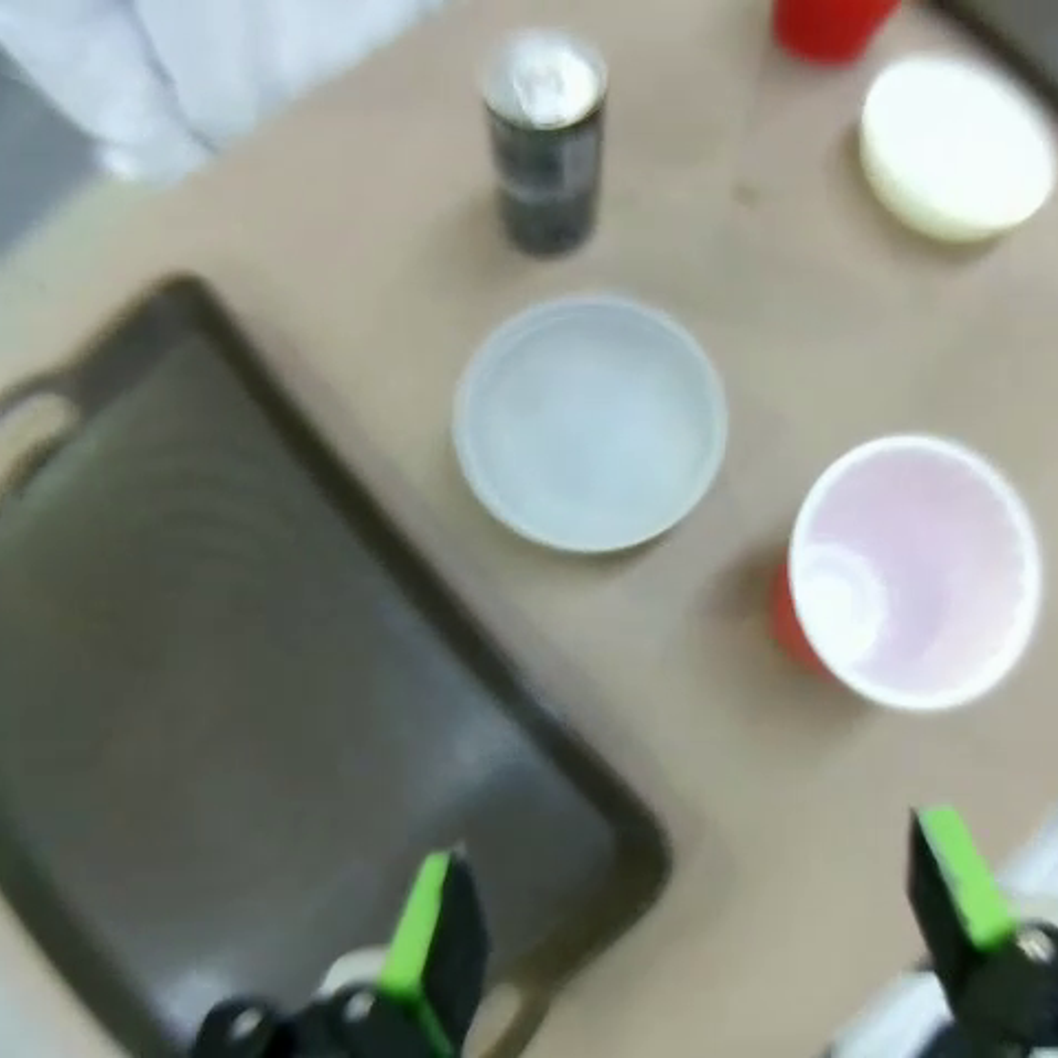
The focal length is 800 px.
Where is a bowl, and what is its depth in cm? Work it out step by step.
Position in the image: (589, 419)
Opposite edges: (471, 364), (711, 484)
Span in the image = sqrt((711 - 471)^2 + (484 - 364)^2) = 268 px
Physical span ≈ 11.6 cm
Distance = focal length * physical span / span in the image = 800 * 11.6 / 268 = 34.6 cm
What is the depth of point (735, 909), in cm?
32.7
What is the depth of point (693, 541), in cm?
35.3
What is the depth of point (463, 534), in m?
0.34
